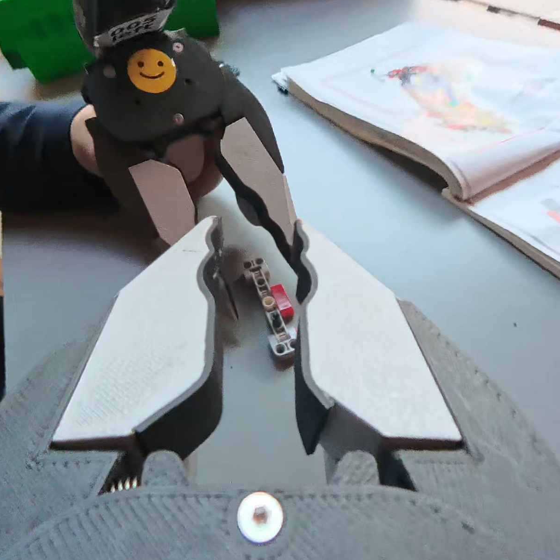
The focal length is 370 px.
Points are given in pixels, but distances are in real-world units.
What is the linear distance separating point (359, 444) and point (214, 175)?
22.1 centimetres

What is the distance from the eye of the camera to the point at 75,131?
25.6 centimetres

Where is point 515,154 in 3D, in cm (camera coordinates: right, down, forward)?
(16.2, -8.7, 26.4)

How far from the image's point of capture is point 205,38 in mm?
516

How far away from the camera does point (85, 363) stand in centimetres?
7.5

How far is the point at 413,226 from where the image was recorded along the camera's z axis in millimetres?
261

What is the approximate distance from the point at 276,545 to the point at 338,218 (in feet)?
0.793

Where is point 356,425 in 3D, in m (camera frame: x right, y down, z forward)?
(0.013, 0.025, 0.068)

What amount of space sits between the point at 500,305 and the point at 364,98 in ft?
0.742

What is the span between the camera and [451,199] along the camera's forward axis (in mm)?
268

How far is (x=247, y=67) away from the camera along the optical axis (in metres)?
0.445

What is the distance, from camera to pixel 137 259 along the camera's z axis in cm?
27.2

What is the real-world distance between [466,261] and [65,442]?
235mm

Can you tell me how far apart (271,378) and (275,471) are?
0.147 feet

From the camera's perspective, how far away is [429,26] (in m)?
0.429

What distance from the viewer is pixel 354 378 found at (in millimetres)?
76

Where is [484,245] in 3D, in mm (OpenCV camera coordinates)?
(129, -23, 245)

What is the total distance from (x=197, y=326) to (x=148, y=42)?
0.187 metres
